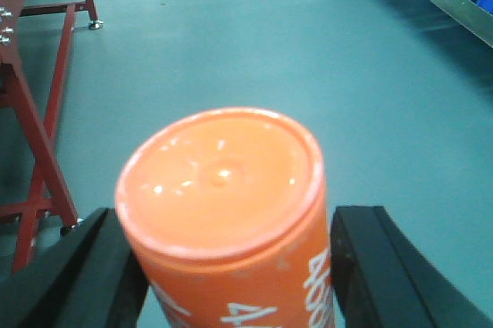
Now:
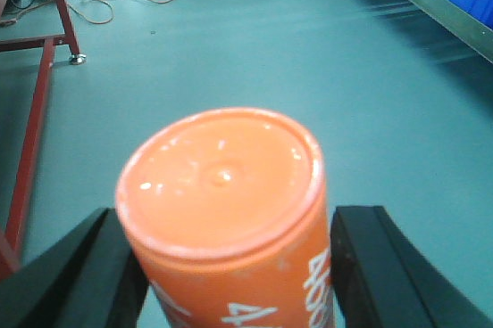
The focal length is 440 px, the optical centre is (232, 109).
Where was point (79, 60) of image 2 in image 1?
[97, 25]
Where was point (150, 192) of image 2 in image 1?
moved
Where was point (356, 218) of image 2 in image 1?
on the gripper
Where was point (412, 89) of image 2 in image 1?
[395, 53]
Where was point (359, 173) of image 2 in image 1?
[340, 119]
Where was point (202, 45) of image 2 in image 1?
[207, 15]
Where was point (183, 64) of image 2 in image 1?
[189, 31]
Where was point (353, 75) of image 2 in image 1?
[342, 41]
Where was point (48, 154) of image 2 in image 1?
[70, 100]
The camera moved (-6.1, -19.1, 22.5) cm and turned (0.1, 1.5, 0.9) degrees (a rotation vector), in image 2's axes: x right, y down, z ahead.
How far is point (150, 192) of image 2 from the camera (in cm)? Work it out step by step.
Same point in image 1: it moved, so can't triangulate
Depth by eye ≈ 10.3 cm
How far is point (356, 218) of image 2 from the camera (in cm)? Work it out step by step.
Same point in image 1: it moves with the camera, so can't triangulate
Depth by eye ≈ 10.7 cm
